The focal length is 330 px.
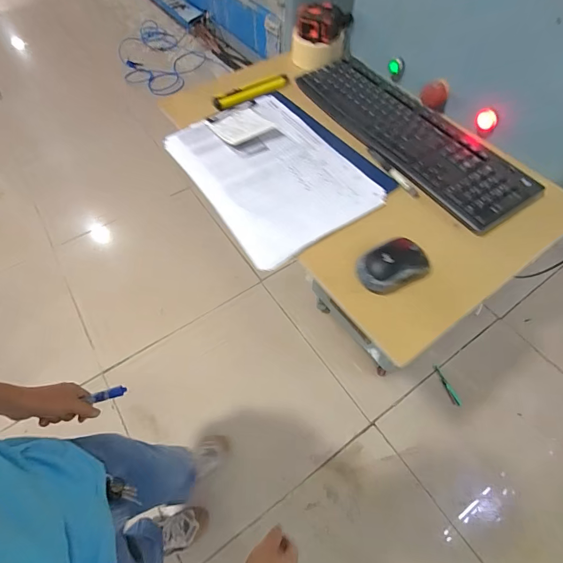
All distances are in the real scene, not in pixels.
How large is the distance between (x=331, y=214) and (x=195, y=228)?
1.62 meters

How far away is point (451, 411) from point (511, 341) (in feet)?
1.38

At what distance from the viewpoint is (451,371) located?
1402mm

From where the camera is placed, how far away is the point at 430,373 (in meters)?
1.40

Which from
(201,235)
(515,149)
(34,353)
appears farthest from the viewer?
(201,235)

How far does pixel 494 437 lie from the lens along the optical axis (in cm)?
126.4

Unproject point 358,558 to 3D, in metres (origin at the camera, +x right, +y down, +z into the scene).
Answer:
(0.254, 0.911, 1.095)

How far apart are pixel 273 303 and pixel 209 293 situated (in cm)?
34.6

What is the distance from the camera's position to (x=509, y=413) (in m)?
1.30

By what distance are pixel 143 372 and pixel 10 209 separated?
1558 millimetres

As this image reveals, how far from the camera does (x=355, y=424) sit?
130.9cm

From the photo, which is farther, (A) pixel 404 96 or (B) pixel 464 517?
(B) pixel 464 517

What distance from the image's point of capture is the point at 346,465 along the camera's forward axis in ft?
4.03

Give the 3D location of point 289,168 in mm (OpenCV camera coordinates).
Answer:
(13, -171, 504)

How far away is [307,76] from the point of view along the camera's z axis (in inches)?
23.98

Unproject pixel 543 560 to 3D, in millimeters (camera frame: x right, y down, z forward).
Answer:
(832, 887, 1060)

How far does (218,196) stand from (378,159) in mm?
255

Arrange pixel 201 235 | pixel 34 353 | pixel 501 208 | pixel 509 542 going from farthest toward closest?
pixel 201 235 > pixel 34 353 > pixel 509 542 > pixel 501 208

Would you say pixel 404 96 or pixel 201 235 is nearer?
pixel 404 96

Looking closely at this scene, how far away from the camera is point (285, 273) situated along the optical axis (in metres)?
1.57

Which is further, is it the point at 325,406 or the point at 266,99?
the point at 325,406

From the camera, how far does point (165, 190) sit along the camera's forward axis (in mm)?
2135

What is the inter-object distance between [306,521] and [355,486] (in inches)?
8.09
